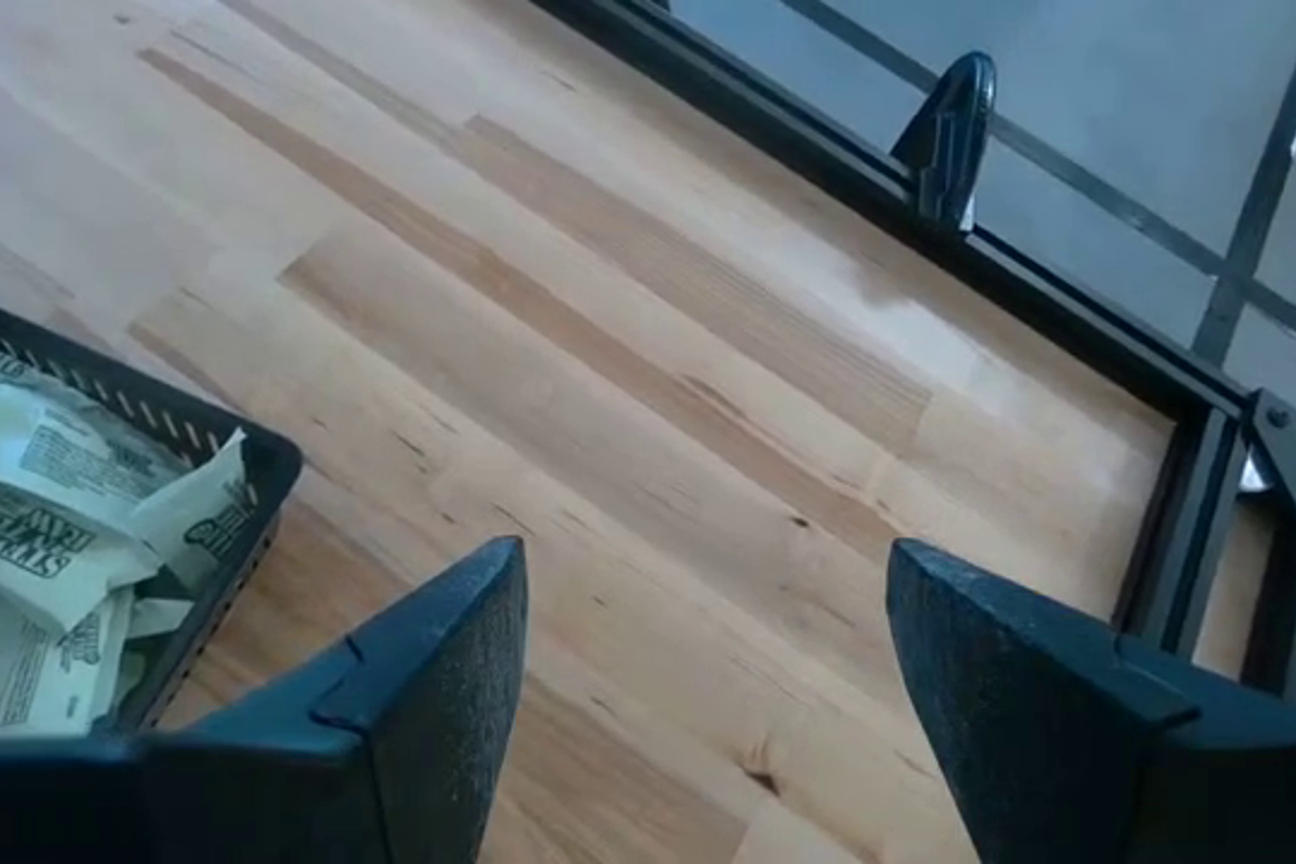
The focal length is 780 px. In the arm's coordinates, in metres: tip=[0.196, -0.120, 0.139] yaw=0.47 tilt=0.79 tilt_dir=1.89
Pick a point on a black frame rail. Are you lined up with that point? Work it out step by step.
Black frame rail: at (1246, 440)
Spot straight below the gripper: (604, 683)
Gap right in the image ≈ 0.265 m
Gap up in the image ≈ 0.101 m
Image right, in the arm's axes = (cos(yaw), sin(yaw)) = (cos(0.47), sin(0.47)) = (0.892, 0.453)
Image up, in the arm's axes = (-sin(yaw), cos(yaw)) = (-0.453, 0.892)
Move = gap right × image right + gap up × image up = 0.265 × (0.892, 0.453) + 0.101 × (-0.453, 0.892) = (0.191, 0.210) m
Goal = tip + move = (0.196, -0.120) + (0.191, 0.210) = (0.387, 0.090) m
Distance to move = √(0.191² + 0.210²) = 0.284 m
Lined up (within 0.02 m)? 0.284 ≥ 0.02, so no
